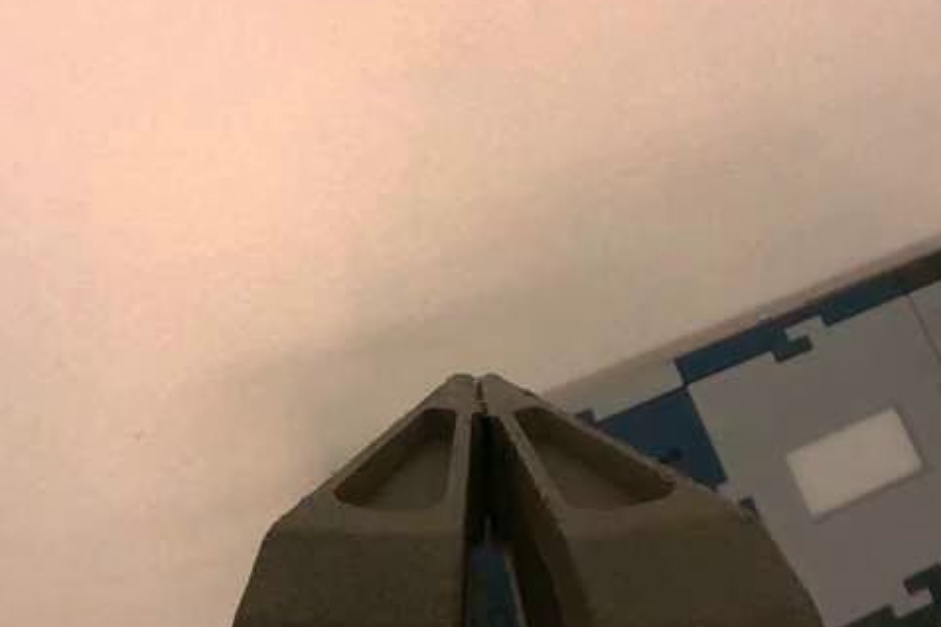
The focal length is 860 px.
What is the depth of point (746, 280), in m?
0.427
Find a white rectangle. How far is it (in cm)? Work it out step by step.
Position in the image: (863, 454)
Opposite edges: (840, 431), (868, 494)
Span in pixels = sqrt((868 - 840)^2 + (494 - 431)^2) = 69 px
Physical span: about 2.5 cm
Depth = focal length * physical span / span in pixels = 860 * 2.5 / 69 = 31.2 cm
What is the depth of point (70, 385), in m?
0.399
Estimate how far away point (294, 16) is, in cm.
45.4
